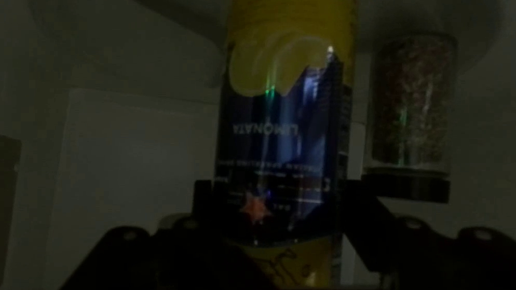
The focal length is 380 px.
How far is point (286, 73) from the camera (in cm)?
14.4
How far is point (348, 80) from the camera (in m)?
0.153
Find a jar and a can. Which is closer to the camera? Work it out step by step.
Jar: pixel (411, 106), depth ≈ 19.9 cm
Can: pixel (284, 128), depth ≈ 14.3 cm
Compare the depths: 14.3 < 19.9
Closer to the camera: can
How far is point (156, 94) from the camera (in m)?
0.414
